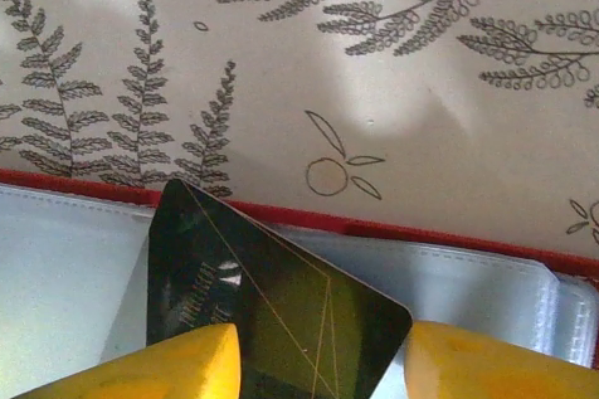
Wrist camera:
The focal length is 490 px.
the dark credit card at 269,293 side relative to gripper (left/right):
Left
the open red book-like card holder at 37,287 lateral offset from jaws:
Left: 0.065 metres
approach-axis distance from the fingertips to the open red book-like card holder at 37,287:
0.020 metres
